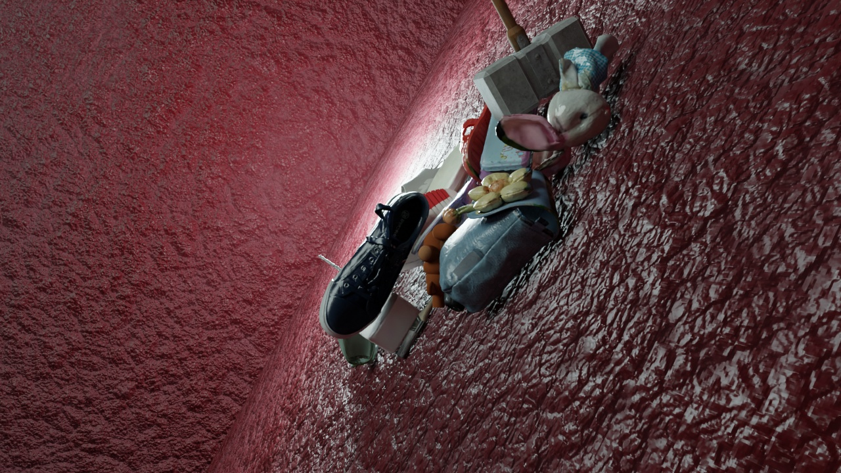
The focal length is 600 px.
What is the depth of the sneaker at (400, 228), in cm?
117.7
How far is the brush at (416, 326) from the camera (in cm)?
100.9
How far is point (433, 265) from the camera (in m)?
0.899
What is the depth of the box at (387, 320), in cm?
109.4
